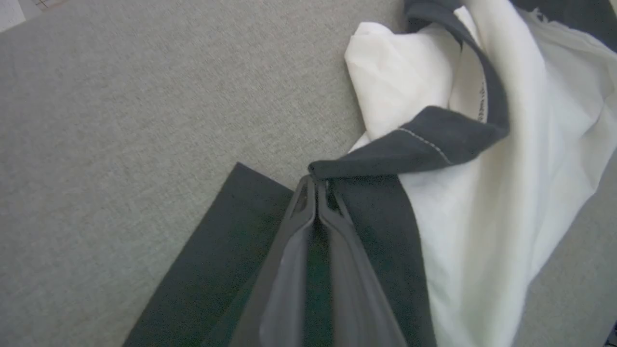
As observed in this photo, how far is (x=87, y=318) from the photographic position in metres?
0.12

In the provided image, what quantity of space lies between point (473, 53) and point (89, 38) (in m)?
0.27

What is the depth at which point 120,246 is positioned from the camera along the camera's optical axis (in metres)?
0.13

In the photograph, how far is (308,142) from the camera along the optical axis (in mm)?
155

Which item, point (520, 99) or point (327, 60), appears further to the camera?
point (327, 60)

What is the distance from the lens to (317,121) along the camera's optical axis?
0.16 m

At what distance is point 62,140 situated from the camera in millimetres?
138

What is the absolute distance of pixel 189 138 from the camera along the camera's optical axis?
5.77 inches

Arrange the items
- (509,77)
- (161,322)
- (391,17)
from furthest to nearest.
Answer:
(391,17)
(509,77)
(161,322)

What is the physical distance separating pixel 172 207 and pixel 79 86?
104 millimetres

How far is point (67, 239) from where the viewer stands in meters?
0.12

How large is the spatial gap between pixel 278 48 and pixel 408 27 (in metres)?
0.11

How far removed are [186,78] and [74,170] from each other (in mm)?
86

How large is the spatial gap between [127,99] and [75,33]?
0.07 meters

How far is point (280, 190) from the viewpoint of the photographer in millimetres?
143

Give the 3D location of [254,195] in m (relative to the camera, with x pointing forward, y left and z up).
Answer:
(0.141, 0.030, -0.018)

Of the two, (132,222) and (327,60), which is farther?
(327,60)

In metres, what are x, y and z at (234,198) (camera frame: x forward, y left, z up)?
(0.139, 0.042, -0.020)

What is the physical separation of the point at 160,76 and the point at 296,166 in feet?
0.35

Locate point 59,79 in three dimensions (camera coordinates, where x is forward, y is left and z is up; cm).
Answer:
(14.9, 16.1, 5.6)

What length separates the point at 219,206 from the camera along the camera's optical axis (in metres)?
0.14

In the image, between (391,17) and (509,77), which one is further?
(391,17)

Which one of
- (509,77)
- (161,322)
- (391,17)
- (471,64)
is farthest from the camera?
(391,17)
